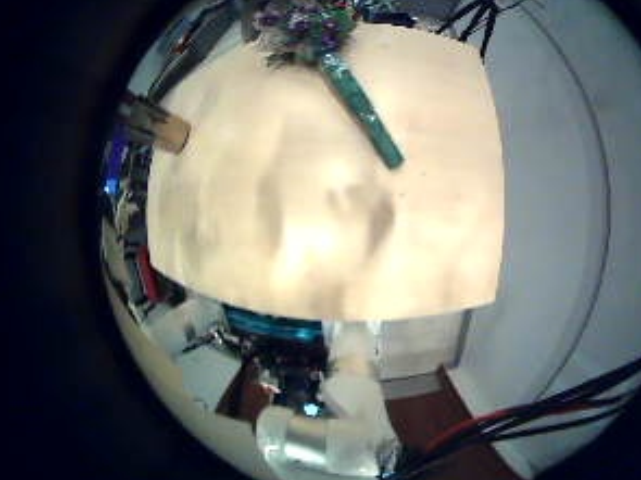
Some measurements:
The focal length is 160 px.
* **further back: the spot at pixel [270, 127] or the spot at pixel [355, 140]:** The spot at pixel [270, 127].
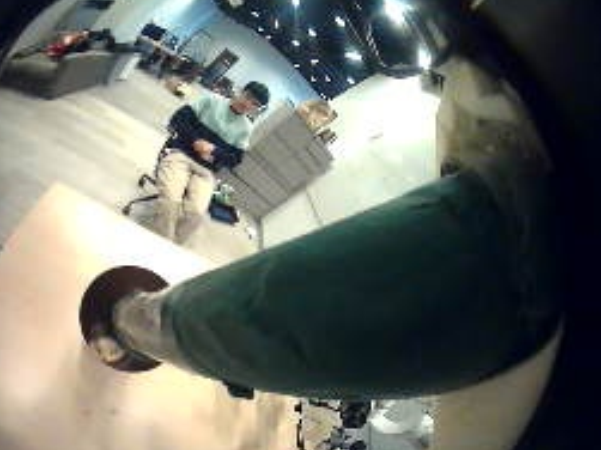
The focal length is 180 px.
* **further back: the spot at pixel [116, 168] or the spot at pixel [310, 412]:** The spot at pixel [116, 168].
